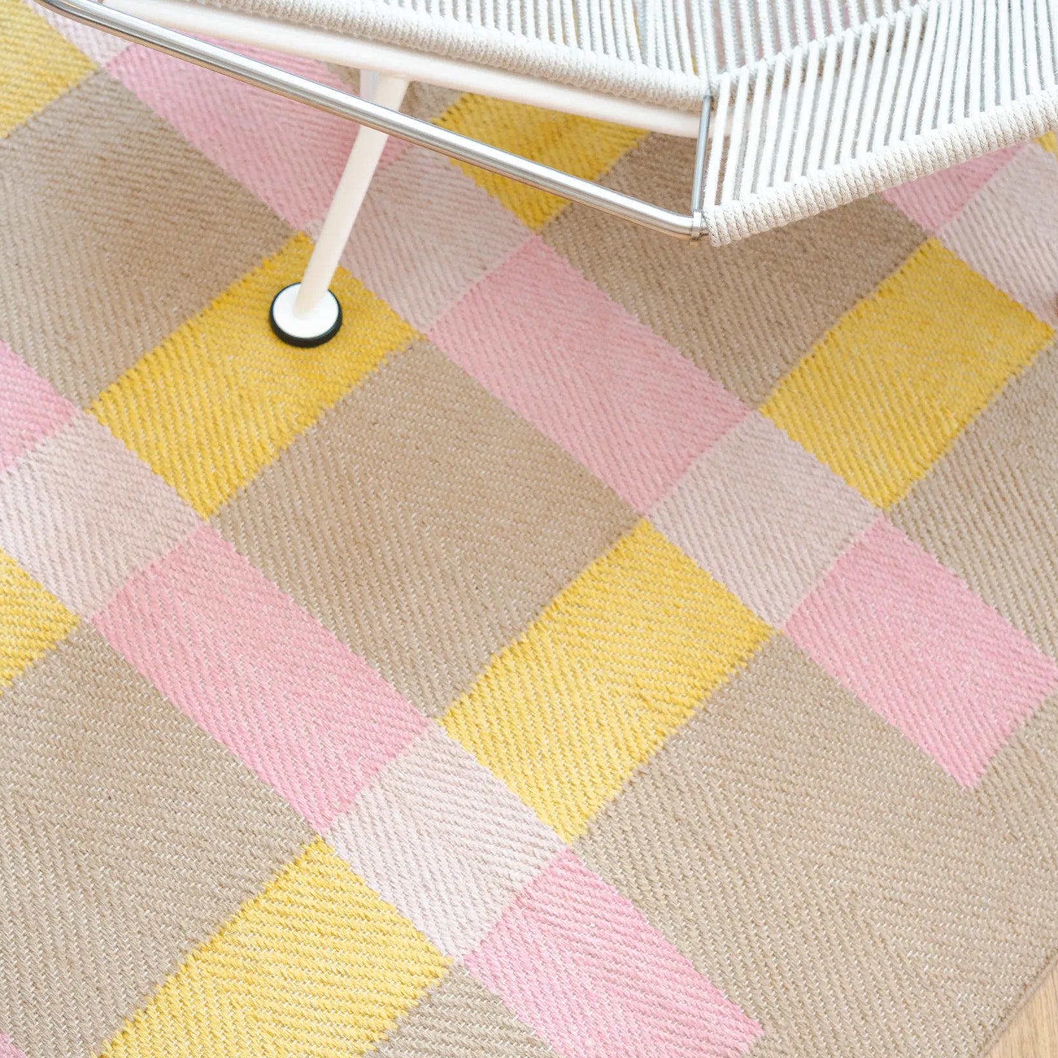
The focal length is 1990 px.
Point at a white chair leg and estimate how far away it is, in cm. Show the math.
Position in the image: (313, 291)
Opposite edges: (293, 345), (389, 75)
Size in the image = √((389 − 293)² + (345 − 75)²) = 287 px
Physical size ≈ 18.0 cm
Distance = focal length × physical size / size in the image = 1990 × 18.0 / 287 = 124.8 cm
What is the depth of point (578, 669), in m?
1.262
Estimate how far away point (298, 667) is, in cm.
123.7
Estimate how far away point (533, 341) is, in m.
1.333
